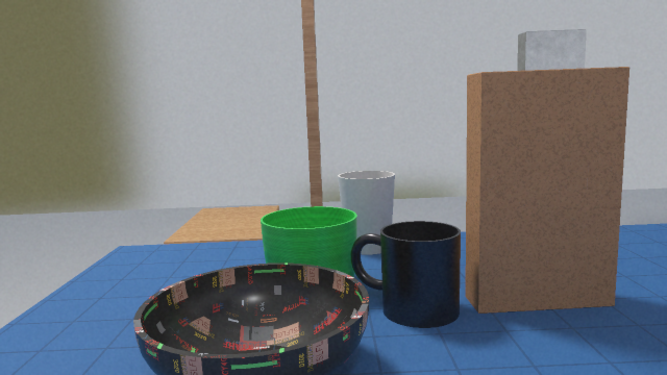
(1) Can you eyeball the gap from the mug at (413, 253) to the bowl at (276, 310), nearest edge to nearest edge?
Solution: around 4.8 cm
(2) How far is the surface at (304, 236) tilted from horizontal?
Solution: around 89 degrees
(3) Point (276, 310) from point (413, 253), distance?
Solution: around 12.6 cm
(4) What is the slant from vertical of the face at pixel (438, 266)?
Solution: around 1 degree
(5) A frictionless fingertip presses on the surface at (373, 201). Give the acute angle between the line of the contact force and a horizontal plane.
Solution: around 4 degrees
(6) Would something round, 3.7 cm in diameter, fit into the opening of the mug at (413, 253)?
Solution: yes
